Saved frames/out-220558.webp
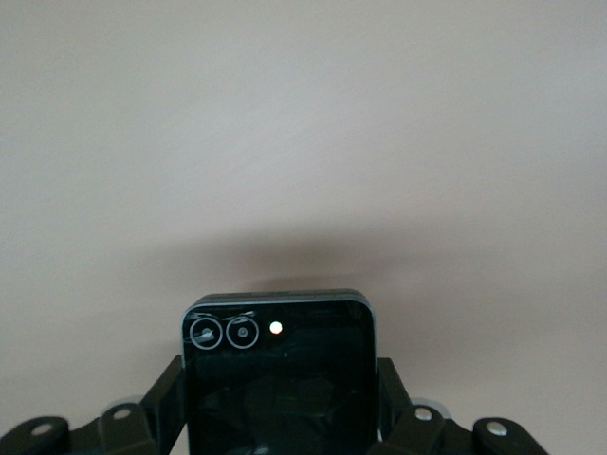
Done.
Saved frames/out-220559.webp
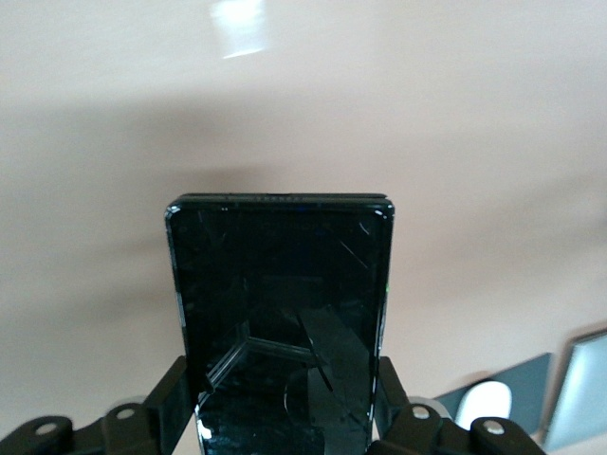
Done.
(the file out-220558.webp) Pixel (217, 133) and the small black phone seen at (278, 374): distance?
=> 13.5 centimetres
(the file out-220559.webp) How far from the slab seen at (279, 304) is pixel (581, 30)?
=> 33.5 centimetres
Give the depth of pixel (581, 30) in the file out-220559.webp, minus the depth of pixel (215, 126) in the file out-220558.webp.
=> 8.2 centimetres
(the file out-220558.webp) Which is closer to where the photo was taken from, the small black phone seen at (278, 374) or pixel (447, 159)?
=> the small black phone seen at (278, 374)
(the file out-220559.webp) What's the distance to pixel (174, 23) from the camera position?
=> 21.3 centimetres
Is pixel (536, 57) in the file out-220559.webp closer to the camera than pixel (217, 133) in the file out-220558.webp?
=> no
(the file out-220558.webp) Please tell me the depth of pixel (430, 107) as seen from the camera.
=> 21.3 centimetres
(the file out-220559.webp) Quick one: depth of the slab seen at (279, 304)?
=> 12.4 centimetres
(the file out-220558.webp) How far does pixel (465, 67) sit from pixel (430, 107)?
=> 3.0 centimetres
